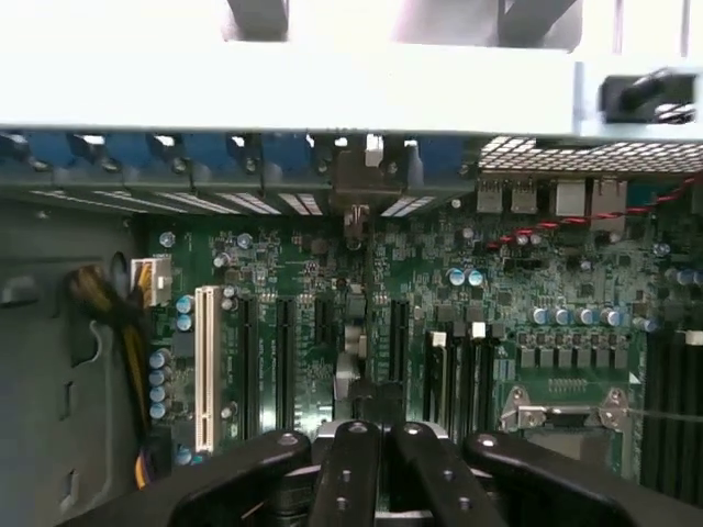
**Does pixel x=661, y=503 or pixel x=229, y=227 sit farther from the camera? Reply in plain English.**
Probably pixel x=229, y=227.

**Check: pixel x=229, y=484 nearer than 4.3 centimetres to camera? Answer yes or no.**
no

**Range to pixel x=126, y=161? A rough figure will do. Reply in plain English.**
Close to 12 centimetres.

